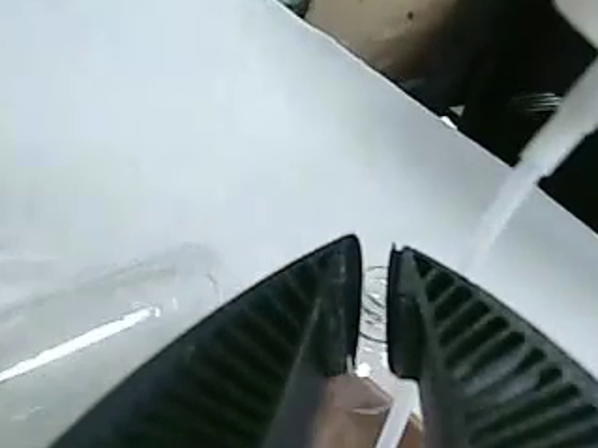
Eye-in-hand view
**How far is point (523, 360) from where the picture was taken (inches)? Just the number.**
4.1

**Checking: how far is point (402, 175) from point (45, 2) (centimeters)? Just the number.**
23.7

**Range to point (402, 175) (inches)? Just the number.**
19.6

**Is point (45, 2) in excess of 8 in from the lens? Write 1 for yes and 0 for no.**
1

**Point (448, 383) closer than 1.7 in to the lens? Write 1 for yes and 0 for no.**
0

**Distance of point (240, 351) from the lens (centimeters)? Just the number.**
11.0

